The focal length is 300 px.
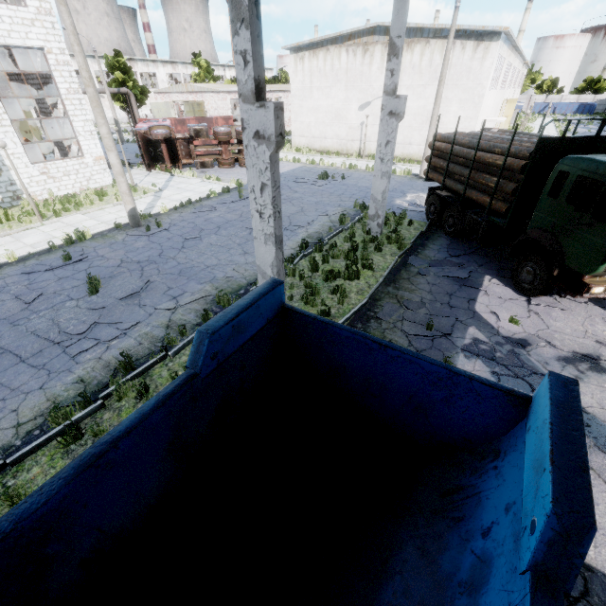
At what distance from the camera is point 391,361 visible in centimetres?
301

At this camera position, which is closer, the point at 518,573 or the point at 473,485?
the point at 518,573

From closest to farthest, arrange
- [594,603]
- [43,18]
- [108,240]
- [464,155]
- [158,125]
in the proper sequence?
[594,603], [464,155], [108,240], [43,18], [158,125]

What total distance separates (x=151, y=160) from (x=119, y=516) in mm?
25779

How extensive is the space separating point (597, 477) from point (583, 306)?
555cm

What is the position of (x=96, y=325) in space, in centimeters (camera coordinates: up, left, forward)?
(-59, 546, 800)

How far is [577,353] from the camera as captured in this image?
6.94 metres

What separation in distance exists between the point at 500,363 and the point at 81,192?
21.5 meters

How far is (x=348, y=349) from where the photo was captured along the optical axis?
3.26 meters

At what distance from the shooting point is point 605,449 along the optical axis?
5.16 meters

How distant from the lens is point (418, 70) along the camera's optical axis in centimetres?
2241

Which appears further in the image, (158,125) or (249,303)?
(158,125)

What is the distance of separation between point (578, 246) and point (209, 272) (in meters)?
10.2

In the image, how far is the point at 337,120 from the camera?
89.4 feet

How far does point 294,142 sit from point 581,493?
33731mm

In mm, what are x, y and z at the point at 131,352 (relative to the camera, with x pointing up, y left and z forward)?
(-1173, 4055, 7148)

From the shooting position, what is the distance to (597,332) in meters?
7.57

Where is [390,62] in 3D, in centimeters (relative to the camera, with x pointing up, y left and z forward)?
(762, -277, 959)

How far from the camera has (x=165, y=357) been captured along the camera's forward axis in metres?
6.95

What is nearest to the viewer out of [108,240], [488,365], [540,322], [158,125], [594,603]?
[594,603]

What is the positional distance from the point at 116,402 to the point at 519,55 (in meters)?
48.5

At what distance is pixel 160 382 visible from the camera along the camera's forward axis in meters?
6.42

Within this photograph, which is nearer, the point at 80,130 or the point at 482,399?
the point at 482,399
